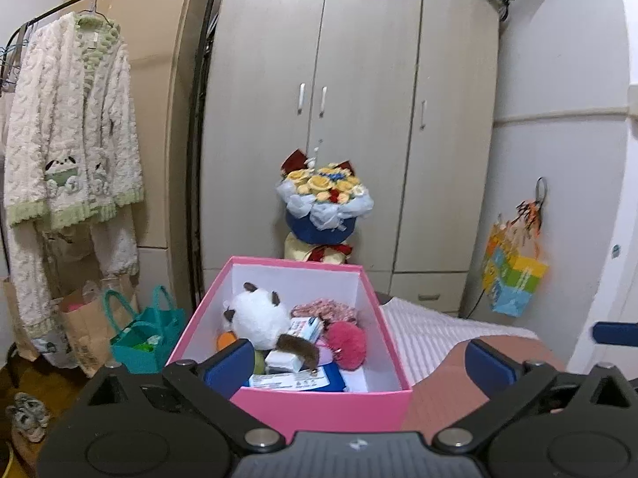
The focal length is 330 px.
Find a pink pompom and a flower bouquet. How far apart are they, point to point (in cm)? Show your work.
Pink pompom: at (344, 336), depth ≈ 41.1 cm
Flower bouquet: at (324, 199), depth ≈ 81.3 cm
Difference in the image plane ≈ 26.2 cm
Depth difference = 81.3 − 41.1 = 40.2 cm
Total distance = √(difference in the image plane² + depth difference²) = √(26.2² + 40.2²) = 48.0 cm
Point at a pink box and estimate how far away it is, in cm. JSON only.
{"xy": [373, 404], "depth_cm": 23.8}
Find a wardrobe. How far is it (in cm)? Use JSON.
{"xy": [383, 81], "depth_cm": 97.6}
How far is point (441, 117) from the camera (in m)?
1.061
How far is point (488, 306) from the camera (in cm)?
120.8
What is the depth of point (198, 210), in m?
1.025
